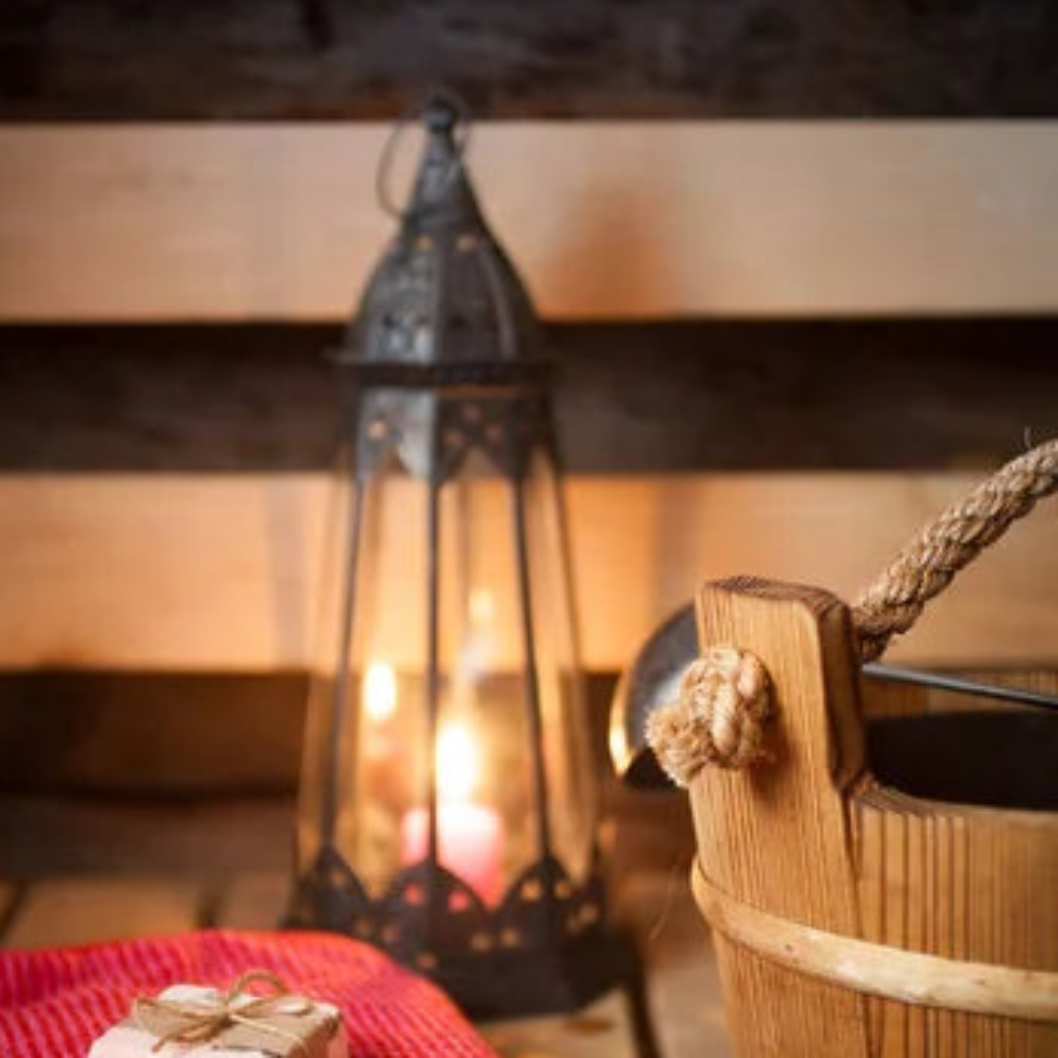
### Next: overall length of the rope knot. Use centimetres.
4.7 cm

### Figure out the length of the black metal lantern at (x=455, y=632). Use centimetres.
37.7 cm

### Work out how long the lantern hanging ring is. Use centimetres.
5.4 cm

